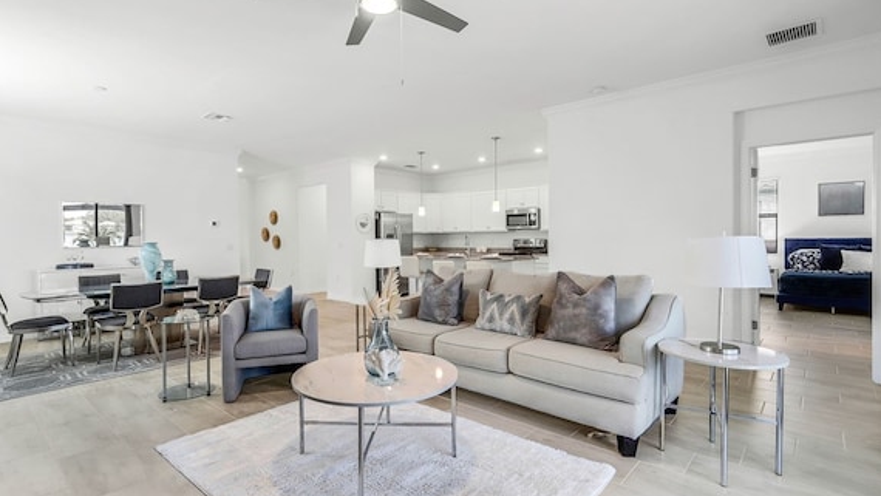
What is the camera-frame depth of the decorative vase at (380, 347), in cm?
238.3
